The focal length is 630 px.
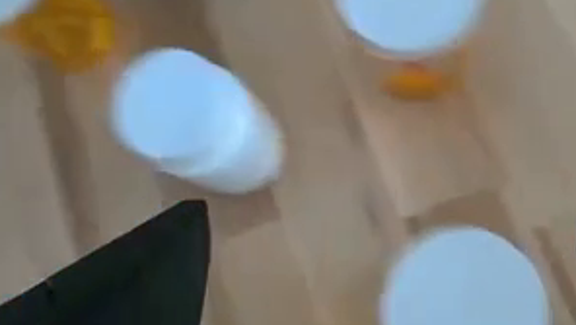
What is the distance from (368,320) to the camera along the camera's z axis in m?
0.242

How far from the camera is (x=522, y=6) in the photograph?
9.82 inches

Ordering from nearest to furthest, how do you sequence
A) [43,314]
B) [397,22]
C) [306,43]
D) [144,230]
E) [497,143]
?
1. [43,314]
2. [144,230]
3. [397,22]
4. [497,143]
5. [306,43]

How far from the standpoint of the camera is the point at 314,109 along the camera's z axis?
10.32 inches

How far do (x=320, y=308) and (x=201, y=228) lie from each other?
0.154 metres

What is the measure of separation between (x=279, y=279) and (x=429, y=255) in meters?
0.089

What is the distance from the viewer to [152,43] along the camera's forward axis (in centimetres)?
28.6

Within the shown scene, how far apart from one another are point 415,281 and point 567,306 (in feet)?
0.279

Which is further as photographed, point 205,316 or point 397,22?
point 205,316

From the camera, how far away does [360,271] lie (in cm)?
24.6

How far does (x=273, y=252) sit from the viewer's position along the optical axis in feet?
0.837

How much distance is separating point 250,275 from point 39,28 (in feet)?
0.413

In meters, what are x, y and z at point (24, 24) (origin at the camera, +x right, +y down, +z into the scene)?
(-0.097, -0.052, 0.239)

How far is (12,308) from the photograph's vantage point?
72mm

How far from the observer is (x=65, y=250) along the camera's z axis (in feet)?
0.907

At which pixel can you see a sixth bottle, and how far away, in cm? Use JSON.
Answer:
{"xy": [468, 310], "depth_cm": 17.1}

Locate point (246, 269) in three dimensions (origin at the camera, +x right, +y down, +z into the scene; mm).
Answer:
(-16, 42, 257)

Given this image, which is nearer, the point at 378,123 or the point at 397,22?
the point at 397,22
